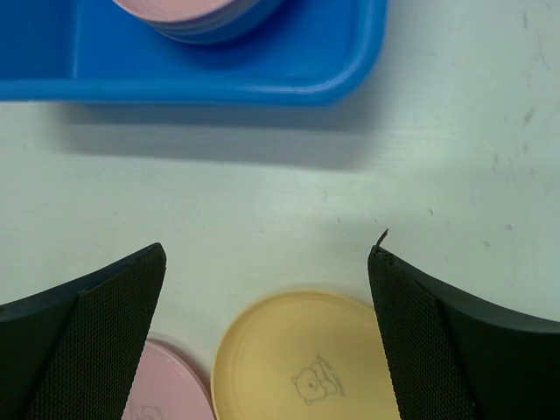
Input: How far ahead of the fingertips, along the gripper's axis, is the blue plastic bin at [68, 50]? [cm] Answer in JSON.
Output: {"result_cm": 31.9}
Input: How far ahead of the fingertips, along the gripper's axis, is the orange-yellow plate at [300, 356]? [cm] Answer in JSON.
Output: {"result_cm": 2.2}
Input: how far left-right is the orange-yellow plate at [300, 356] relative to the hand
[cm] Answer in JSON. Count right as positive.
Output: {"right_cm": 2.6}
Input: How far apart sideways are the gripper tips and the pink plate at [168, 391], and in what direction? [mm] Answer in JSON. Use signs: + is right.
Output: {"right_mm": -116}
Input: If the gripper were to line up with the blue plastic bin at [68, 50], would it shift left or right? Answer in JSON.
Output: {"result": "left"}
